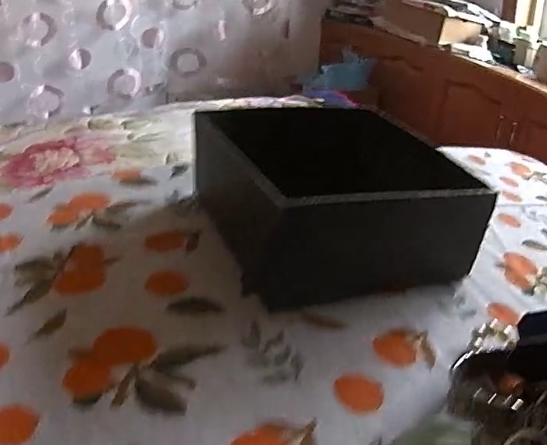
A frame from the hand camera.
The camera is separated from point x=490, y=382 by 18.5 cm.
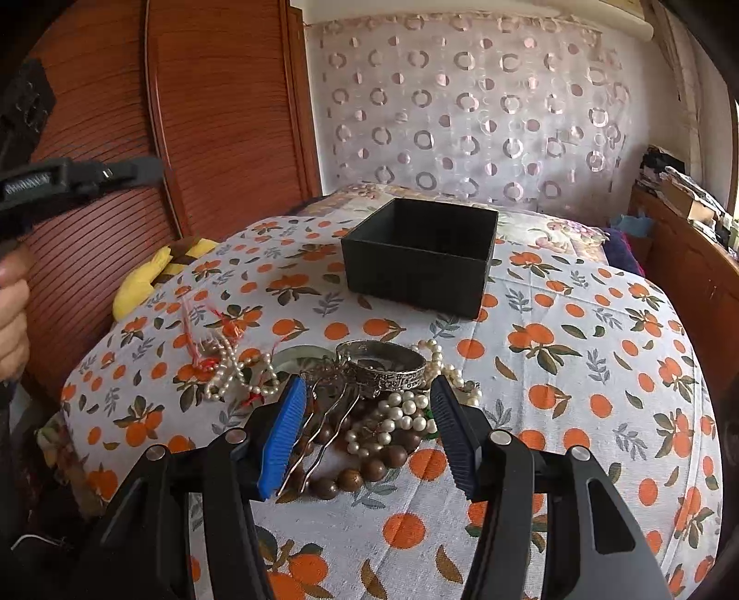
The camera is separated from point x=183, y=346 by 23.4 cm.
